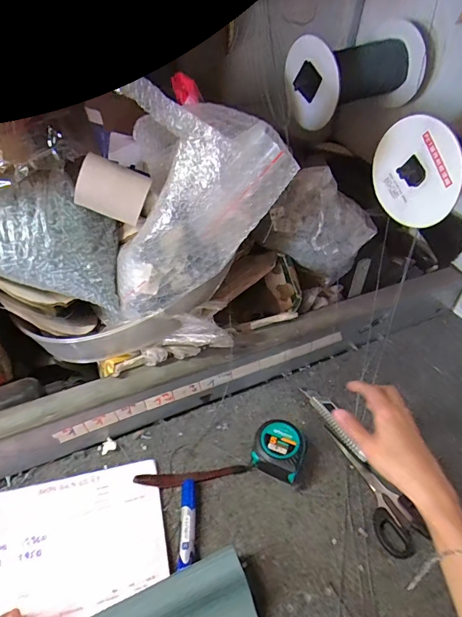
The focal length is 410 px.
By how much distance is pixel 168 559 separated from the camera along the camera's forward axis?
0.426m

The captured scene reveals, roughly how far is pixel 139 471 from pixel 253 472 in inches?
5.59

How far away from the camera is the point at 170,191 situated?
40.7cm

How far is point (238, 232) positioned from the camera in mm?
448

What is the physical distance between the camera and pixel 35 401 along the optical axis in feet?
1.602

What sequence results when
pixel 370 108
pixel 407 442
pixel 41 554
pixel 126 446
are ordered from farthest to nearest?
pixel 370 108 > pixel 126 446 > pixel 41 554 > pixel 407 442

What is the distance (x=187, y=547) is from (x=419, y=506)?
0.783ft

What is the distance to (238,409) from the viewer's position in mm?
586

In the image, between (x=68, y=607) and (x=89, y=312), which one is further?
(x=89, y=312)

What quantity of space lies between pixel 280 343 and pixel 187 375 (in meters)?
0.138

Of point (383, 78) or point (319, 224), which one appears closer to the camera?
point (319, 224)

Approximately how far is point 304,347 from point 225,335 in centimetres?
15.9

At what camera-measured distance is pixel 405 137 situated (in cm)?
51.8

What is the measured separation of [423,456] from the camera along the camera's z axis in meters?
0.383

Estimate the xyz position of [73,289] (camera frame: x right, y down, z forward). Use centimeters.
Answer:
(-18.0, -2.2, 46.3)

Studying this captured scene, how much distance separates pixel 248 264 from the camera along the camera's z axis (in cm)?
63.5

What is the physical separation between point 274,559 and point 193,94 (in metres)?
0.577

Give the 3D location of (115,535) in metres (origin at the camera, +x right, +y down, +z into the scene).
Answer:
(-0.129, 0.253, 0.455)

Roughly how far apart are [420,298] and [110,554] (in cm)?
65.1

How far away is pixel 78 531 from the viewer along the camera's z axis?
456mm

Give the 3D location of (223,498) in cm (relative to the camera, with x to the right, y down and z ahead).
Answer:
(-0.9, 22.7, 48.7)

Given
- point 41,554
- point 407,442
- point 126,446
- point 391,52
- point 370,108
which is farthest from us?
point 370,108

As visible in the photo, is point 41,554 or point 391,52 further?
point 391,52
